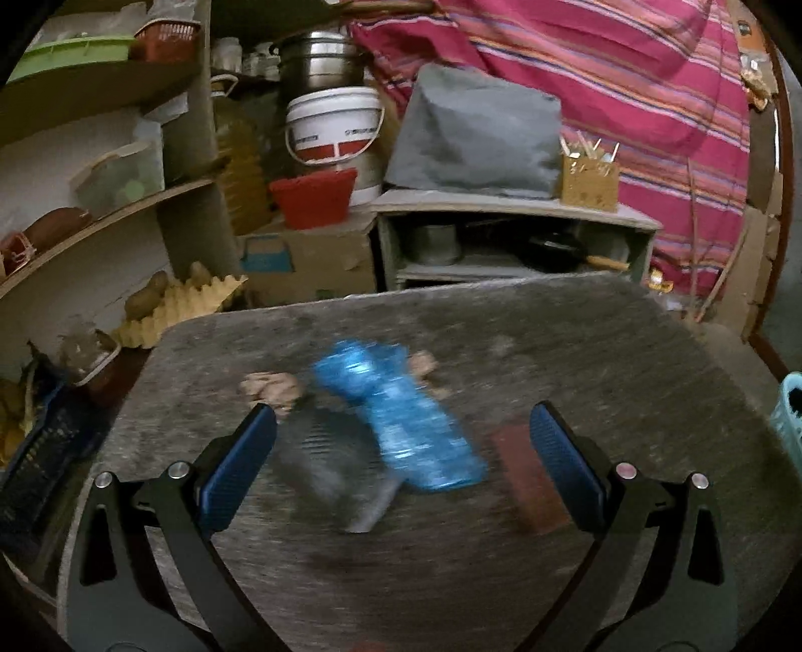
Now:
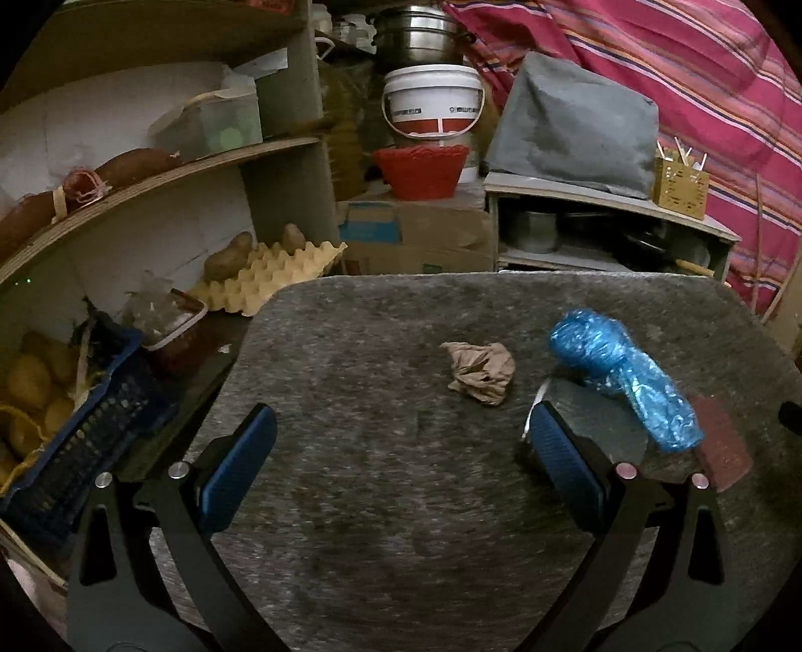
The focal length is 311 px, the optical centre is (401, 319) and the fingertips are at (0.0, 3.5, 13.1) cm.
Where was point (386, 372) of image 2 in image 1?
[217, 399]
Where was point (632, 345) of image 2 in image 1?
[401, 372]
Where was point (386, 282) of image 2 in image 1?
[241, 317]
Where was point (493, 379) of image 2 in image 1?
[272, 405]
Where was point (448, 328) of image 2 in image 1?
[274, 357]
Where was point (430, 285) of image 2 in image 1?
[273, 318]
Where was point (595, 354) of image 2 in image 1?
[344, 384]
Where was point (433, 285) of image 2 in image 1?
[276, 317]
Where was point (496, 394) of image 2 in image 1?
[283, 418]
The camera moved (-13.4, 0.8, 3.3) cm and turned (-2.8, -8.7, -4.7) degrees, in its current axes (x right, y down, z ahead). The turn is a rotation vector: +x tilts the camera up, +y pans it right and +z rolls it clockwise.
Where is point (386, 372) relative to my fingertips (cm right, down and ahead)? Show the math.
Match in image 1: (217, 399)
Lens distortion: too large to triangulate
Depth ≈ 25.8 cm
Right of the camera = (x - centre x) * depth / focal length = (386 - 401) * 25.8 / 311 = -1.2 cm
Down from the camera = (y - centre y) * depth / focal length = (372 - 319) * 25.8 / 311 = 4.4 cm
From the fingertips = (right, down, depth) - fingertips = (-1.2, 4.4, 25.8) - (0.0, 3.5, 13.1) = (-1.2, 0.9, 12.7) cm
Between the fingers? no
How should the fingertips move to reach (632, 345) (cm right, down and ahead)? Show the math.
Match in image 1: (401, 372)
Lens distortion: too large to triangulate
Depth ≈ 16.5 cm
Right of the camera ≈ 15.5 cm
Down from the camera ≈ 1.7 cm
From the fingertips = (right, down, depth) - fingertips = (15.5, 1.7, 16.5) - (0.0, 3.5, 13.1) = (15.5, -1.8, 3.4) cm
Between the fingers? no
